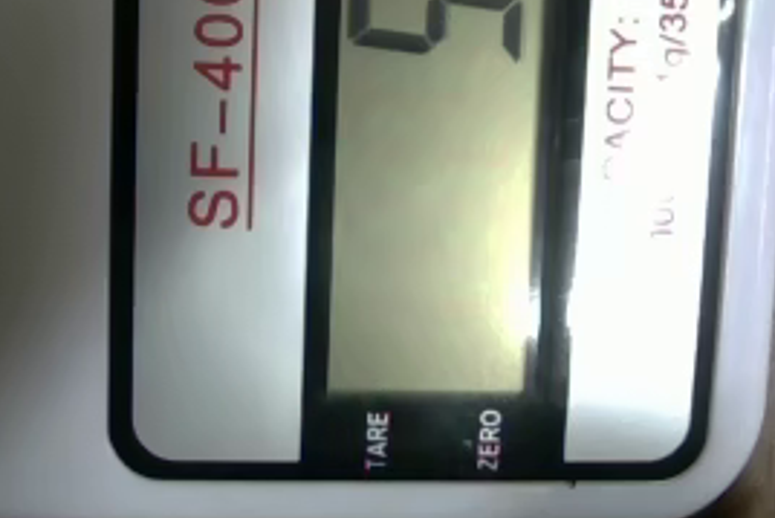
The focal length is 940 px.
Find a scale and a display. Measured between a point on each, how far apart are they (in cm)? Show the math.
Scale: at (247, 230), depth ≈ 8.7 cm
Display: at (435, 305), depth ≈ 8.9 cm
Offset across the image ≈ 1.9 cm
Depth offset = 8.9 - 8.7 = 0.2 cm
Total distance = √(offset across the image² + depth offset²) = √(1.9² + 0.2²) = 1.9 cm
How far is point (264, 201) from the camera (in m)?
0.087
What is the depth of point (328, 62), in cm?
8.6
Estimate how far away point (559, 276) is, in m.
0.089
